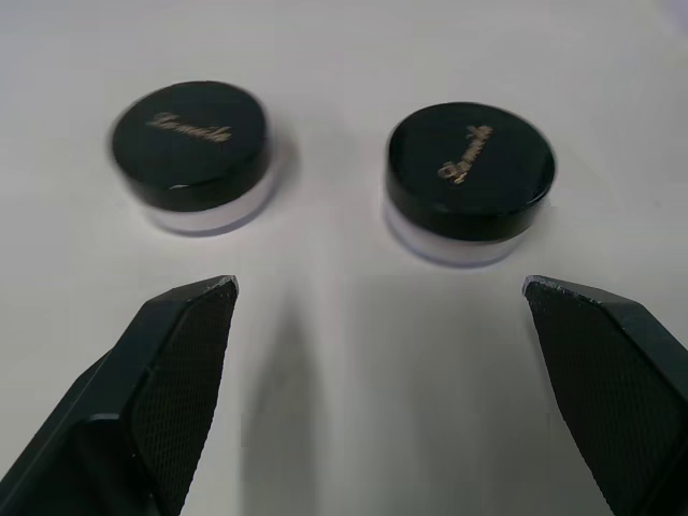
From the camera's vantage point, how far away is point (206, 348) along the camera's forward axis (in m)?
0.08

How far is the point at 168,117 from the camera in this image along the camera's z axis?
0.15 meters

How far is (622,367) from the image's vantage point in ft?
0.22

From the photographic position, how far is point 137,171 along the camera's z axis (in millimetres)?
138

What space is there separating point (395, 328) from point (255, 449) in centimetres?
5.3

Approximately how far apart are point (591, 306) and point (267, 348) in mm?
89

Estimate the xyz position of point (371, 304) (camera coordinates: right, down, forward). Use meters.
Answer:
(0.009, 0.016, 0.136)

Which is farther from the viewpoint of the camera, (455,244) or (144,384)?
(455,244)

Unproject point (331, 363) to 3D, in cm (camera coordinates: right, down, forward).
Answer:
(-0.4, 3.2, 12.7)

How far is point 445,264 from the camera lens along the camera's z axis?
0.469ft

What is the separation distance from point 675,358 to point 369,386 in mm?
77

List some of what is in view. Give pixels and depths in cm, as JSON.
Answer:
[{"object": "compacts", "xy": [190, 151], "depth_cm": 14.2}]

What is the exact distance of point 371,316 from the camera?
13.4 centimetres

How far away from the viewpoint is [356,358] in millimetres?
127

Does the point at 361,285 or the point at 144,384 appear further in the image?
the point at 361,285

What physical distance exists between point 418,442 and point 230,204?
9.6cm

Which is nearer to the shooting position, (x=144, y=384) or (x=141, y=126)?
(x=144, y=384)

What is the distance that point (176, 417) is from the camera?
0.07m
